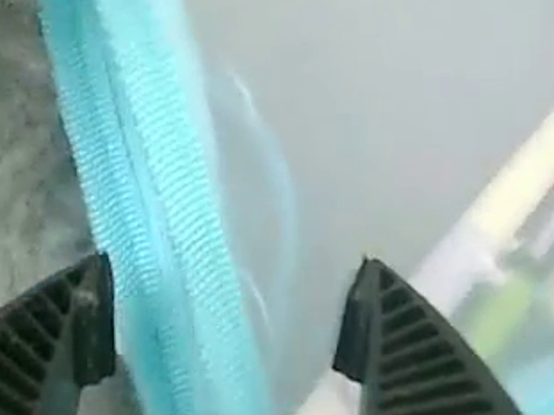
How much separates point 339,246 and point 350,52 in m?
0.047

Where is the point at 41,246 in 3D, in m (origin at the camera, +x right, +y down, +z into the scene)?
(-0.050, 0.008, 0.167)

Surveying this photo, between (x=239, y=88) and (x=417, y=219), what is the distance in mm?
54

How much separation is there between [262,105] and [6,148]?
0.058m

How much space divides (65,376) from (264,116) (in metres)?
0.090

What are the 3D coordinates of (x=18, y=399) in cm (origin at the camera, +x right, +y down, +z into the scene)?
(-3.2, 2.4, 9.7)

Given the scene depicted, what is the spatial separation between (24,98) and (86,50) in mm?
33

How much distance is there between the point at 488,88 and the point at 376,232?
0.166 feet

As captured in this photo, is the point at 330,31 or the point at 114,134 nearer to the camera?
the point at 114,134

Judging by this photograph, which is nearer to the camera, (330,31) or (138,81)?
(138,81)

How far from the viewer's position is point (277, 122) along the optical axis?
185 millimetres

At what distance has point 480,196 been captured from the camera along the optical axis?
0.205 metres

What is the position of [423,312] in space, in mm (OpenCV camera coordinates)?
(21, 15, 119)

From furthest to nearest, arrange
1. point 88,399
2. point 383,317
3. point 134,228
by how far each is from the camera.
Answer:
point 88,399 > point 134,228 > point 383,317

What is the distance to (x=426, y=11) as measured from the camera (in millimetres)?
207

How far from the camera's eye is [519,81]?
21.6 cm

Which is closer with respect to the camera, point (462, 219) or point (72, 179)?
point (72, 179)

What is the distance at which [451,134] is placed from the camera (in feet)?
0.672

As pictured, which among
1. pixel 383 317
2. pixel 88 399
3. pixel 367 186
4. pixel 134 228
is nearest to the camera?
pixel 383 317

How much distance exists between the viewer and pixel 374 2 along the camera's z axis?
201 millimetres

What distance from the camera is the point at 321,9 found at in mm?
194

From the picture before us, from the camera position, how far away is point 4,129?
0.167 meters

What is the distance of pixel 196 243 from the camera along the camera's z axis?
13.7 centimetres
